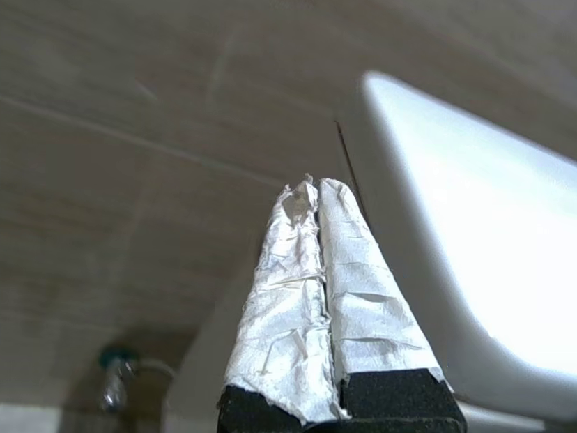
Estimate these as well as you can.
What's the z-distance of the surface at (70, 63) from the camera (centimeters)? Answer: 33.1 centimeters.
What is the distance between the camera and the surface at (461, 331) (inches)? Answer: 5.9 inches.
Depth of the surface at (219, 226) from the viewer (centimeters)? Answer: 46.5 centimeters.
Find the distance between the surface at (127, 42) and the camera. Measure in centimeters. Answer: 32.6 centimeters.
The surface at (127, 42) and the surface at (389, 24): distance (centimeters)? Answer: 19.5 centimeters.
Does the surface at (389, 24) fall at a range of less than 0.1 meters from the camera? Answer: Nope.
